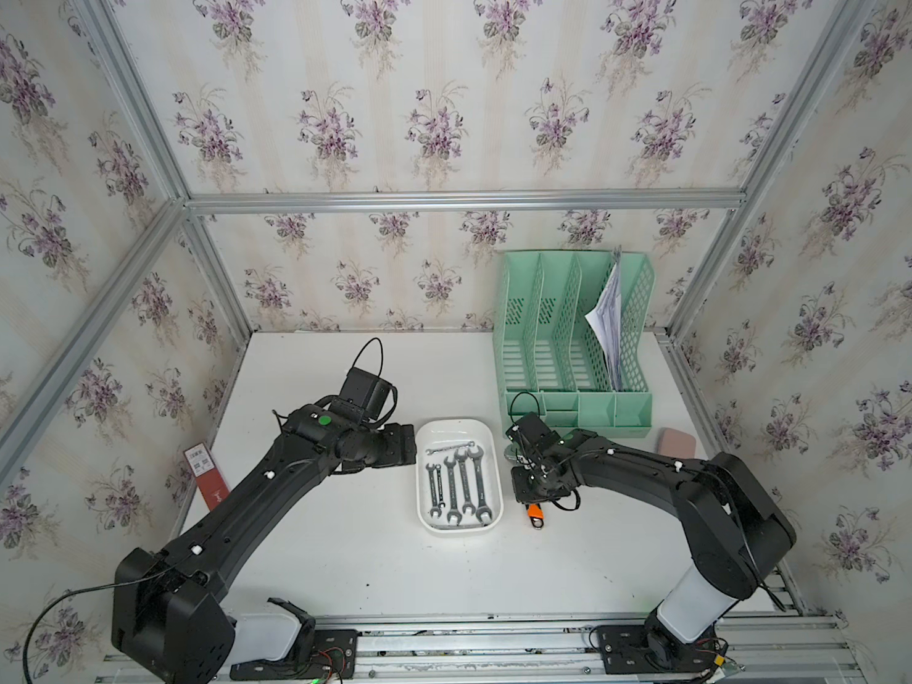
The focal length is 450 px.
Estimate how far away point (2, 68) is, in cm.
58.7
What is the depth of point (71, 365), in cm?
65.0
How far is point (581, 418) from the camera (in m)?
0.992
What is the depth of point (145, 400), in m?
0.877
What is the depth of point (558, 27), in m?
0.775
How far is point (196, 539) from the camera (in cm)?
43.1
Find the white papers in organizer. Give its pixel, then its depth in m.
(605, 313), 0.885 m
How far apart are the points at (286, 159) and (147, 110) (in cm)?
24.1
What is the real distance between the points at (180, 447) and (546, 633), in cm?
82.6
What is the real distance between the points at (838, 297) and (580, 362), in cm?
51.9
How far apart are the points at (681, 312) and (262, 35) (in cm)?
112.7
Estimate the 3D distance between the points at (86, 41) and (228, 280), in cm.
50.0
